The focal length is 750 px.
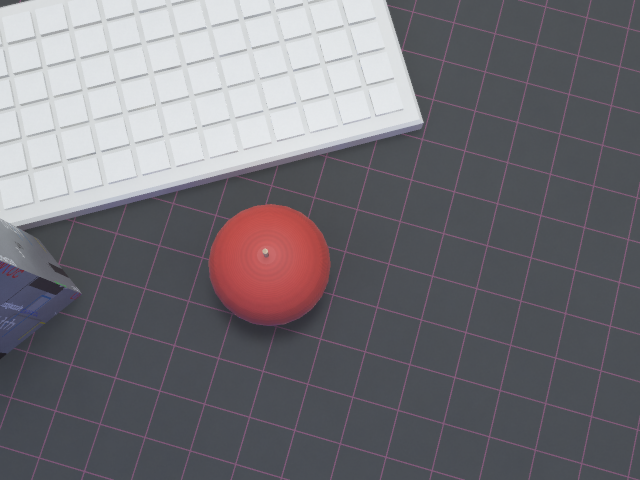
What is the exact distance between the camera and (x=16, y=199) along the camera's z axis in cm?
40.8

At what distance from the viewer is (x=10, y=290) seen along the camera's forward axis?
33.9cm

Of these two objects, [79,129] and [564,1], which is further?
[564,1]

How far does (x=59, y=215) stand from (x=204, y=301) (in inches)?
3.62

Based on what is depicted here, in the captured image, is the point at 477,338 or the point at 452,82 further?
the point at 452,82

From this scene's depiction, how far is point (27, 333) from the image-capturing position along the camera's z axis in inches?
15.90

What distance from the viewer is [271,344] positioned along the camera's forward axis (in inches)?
16.16

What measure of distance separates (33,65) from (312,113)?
15.9 cm

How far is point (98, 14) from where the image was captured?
429mm

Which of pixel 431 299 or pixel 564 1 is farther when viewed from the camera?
pixel 564 1

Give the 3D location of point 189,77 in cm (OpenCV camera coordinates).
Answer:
(-7.4, -9.2, 42.5)

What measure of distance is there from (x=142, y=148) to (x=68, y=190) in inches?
1.82

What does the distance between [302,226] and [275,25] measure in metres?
0.13

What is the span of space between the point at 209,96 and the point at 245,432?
0.18 meters

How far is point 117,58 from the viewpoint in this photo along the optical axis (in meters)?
0.42

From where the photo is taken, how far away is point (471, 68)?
0.44 metres

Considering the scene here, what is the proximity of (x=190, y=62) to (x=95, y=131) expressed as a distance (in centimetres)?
6.6

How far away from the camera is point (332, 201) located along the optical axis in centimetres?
42.6

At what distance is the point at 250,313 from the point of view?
37.1cm

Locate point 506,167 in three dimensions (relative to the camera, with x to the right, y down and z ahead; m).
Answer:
(0.107, -0.042, 0.431)

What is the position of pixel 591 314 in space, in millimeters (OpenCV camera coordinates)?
(150, 41, 415)
